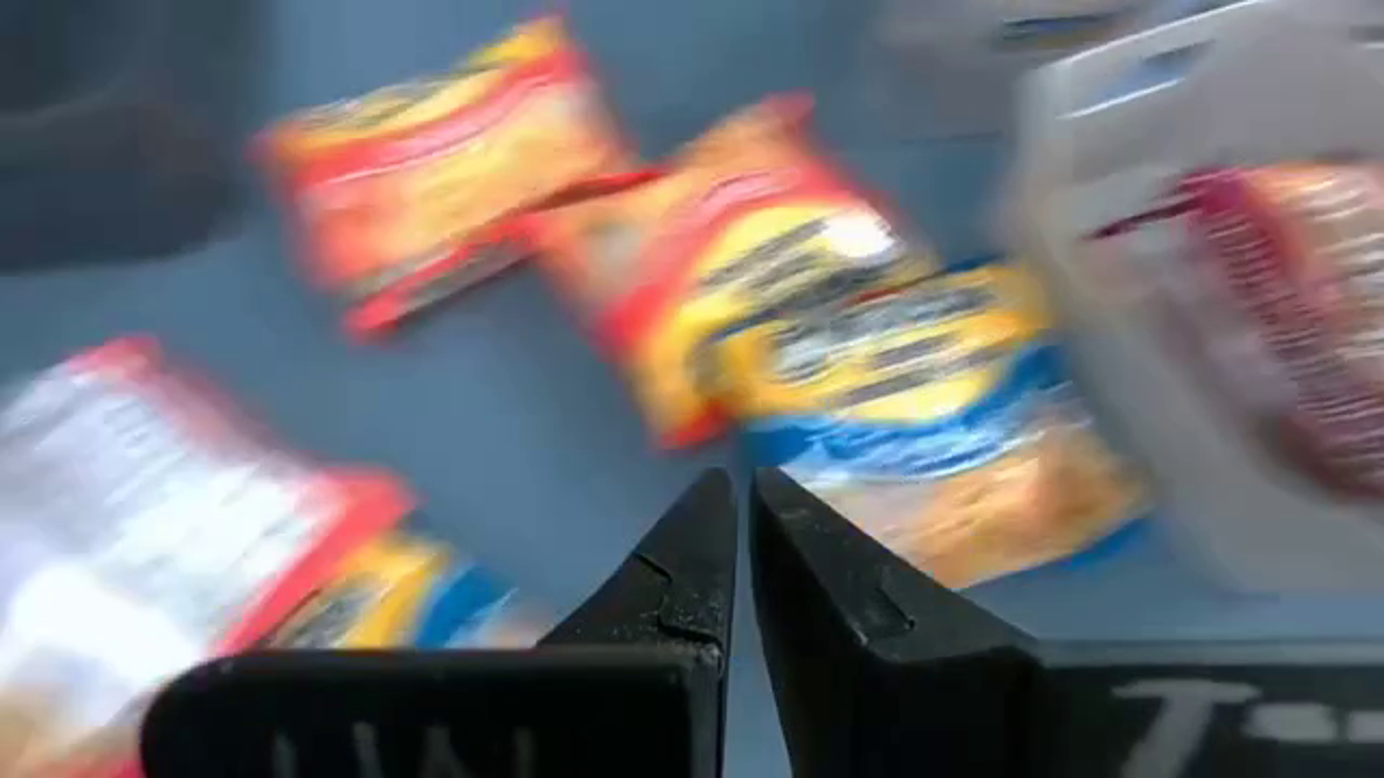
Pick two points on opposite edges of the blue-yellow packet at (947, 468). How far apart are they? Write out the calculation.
Actual size ≈ 9.9 cm
Opposite edges: (859, 303), (1004, 573)
Size in the image = √((1004 − 859)² + (573 − 303)²) = 306 px
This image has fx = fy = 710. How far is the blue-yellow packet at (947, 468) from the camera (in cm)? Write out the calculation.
Depth = focal length × actual size / size in the image = 710 × 9.9 / 306 = 23.0 cm
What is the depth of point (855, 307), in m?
0.244
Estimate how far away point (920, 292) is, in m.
0.253
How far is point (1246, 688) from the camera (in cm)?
3.5
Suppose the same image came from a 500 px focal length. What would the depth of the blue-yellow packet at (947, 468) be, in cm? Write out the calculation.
Depth = focal length × actual size / size in the image = 500 × 9.9 / 306 = 16.2 cm
